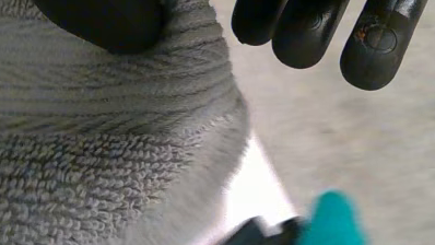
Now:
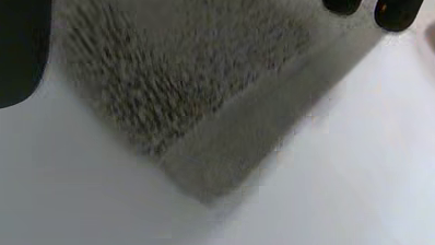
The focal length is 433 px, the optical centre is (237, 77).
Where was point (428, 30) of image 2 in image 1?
out of view
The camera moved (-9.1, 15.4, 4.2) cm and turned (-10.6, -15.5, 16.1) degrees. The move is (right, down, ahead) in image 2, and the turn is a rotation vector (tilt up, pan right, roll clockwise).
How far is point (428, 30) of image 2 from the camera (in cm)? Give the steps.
In image 1: out of view, so can't triangulate
Estimated depth ≈ 30.8 cm
